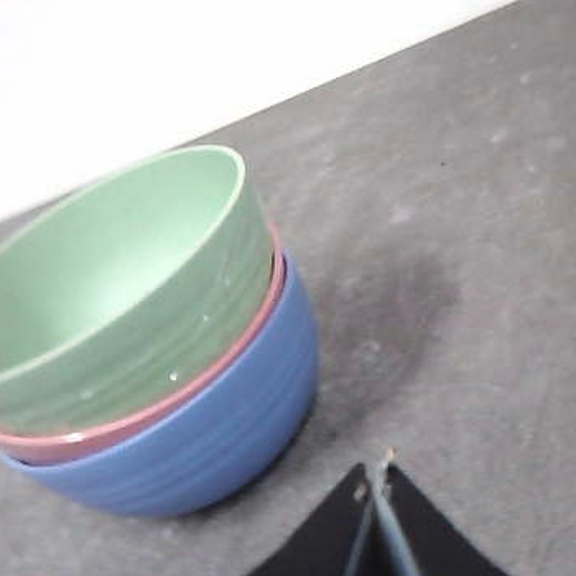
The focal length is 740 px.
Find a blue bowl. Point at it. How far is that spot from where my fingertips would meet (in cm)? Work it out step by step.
Where the fingertips would meet: pixel (381, 516), depth ≈ 12.3 cm
Blue bowl: pixel (199, 455), depth ≈ 28.4 cm
Forward = object depth - fingertip depth = 28.4 - 12.3 = 16.1 cm
Right of the fingertips ≈ -6.8 cm
Down from the fingertips ≈ 1.5 cm
Straight-line distance = √(forward² + right² + down²) = √(16.1² + (-6.8)² + 1.5²) = 17.5 cm
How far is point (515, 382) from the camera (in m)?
0.31
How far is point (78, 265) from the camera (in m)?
0.36
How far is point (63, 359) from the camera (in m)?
0.23
